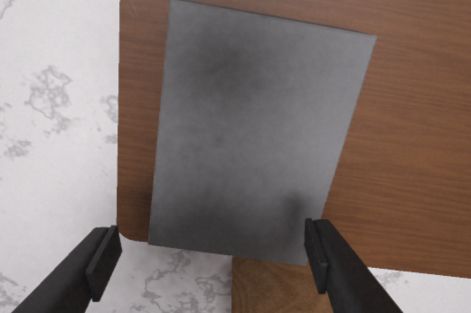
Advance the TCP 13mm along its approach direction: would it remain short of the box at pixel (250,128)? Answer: Yes
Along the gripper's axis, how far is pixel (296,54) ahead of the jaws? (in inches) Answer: 1.1in
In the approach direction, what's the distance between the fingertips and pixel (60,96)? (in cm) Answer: 5.6cm
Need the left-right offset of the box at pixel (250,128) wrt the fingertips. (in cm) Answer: Right by 1.4cm
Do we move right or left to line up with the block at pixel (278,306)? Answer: Right
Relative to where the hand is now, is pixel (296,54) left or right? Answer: Right
